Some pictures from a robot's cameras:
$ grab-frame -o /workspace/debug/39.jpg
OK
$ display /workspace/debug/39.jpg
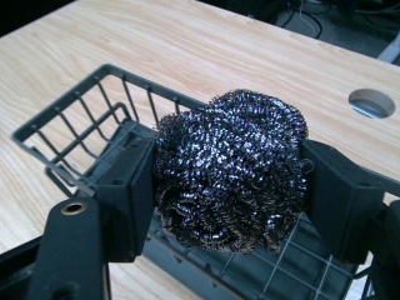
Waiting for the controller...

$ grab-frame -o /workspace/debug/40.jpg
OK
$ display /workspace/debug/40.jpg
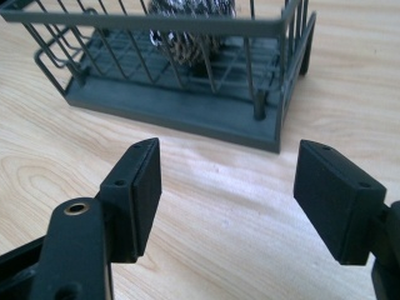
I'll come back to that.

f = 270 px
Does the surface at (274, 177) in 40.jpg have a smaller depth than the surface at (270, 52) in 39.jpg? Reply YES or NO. YES.
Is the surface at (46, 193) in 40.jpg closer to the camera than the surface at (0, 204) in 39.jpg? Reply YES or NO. YES.
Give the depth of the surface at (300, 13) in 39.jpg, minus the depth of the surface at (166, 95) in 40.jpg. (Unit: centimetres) 142.3 cm.
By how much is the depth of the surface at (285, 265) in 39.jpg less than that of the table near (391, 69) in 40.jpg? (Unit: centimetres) 3.9 cm.
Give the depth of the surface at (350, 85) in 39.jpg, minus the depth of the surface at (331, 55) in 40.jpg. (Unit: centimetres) 7.6 cm.
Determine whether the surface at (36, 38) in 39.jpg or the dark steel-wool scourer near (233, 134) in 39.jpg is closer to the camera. The dark steel-wool scourer near (233, 134) in 39.jpg.
